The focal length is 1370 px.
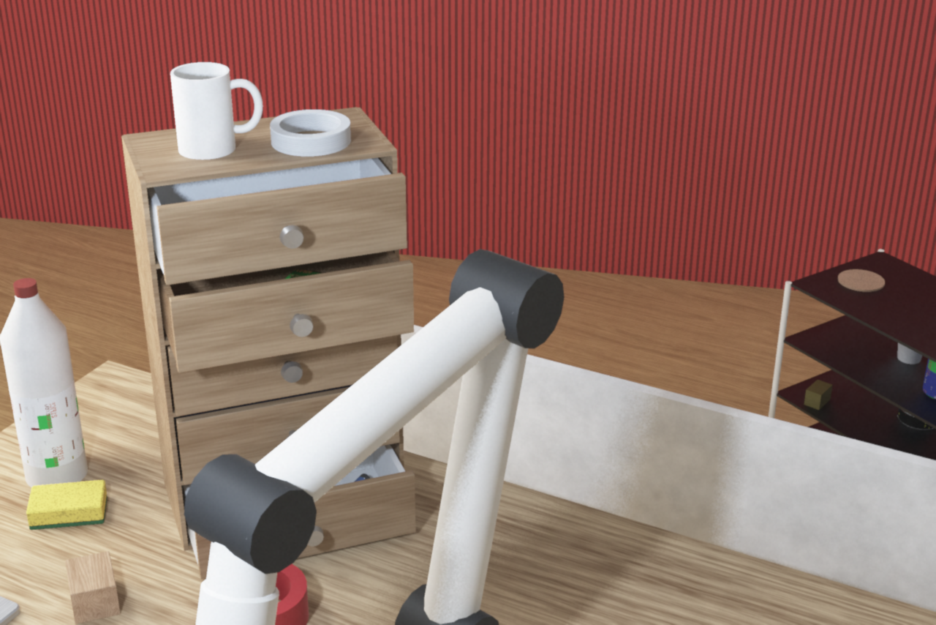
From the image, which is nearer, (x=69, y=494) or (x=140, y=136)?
(x=140, y=136)

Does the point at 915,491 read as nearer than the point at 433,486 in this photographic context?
Yes

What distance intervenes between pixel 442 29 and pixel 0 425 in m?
1.698

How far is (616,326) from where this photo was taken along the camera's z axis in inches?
159.37

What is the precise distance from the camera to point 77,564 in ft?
5.687

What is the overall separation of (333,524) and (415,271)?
2.588m

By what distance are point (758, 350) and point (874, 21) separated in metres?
0.978

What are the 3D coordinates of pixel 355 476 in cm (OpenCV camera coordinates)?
(-16.2, 23.6, 197.2)

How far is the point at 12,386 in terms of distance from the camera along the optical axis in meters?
1.882

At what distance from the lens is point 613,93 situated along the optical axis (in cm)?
407.5

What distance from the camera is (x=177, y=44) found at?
4281 millimetres

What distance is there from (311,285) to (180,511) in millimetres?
397

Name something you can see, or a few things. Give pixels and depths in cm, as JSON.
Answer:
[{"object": "bottle", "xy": [42, 391], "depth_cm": 187.7}, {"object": "block", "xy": [92, 587], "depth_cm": 169.4}]

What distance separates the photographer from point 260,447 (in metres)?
1.789

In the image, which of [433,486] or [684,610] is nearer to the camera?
[684,610]

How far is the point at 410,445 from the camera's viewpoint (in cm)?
224.1

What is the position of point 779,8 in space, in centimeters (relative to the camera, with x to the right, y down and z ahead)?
(88.2, -85.9, 386.3)

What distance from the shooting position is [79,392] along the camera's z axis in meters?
2.189
